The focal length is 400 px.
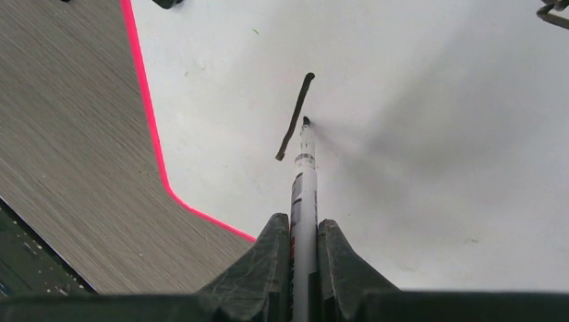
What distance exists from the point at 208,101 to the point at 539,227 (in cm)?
16.7

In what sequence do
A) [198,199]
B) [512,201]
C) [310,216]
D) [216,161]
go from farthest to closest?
[198,199], [216,161], [512,201], [310,216]

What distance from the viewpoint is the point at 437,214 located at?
190 mm

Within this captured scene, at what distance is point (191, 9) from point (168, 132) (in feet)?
0.32

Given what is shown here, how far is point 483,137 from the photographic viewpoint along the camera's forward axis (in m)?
0.14

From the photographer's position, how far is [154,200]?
349 millimetres

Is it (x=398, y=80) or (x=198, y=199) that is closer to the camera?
(x=398, y=80)

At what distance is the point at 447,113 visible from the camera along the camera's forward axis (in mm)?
144

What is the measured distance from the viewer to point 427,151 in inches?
6.44

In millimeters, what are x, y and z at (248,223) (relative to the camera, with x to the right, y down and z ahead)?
(-25, 46, 291)

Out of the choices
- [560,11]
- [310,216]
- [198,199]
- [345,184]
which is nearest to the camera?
[560,11]

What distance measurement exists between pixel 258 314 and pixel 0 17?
16.88 inches

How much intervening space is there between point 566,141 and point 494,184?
0.117 ft

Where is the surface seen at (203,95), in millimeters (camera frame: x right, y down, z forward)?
(-40, -33, 207)

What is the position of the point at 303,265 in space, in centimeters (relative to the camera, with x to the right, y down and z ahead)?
(0.5, 2.9, 11.1)

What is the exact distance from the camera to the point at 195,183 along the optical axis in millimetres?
282

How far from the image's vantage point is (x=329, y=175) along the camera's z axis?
20.8 cm

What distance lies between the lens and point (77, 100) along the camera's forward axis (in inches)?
14.30

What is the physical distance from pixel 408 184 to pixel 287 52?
8.2 centimetres

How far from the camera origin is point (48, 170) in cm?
37.3

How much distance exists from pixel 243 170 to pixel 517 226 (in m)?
0.15

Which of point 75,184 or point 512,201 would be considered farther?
point 75,184

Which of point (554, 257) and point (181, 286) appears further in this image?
point (181, 286)
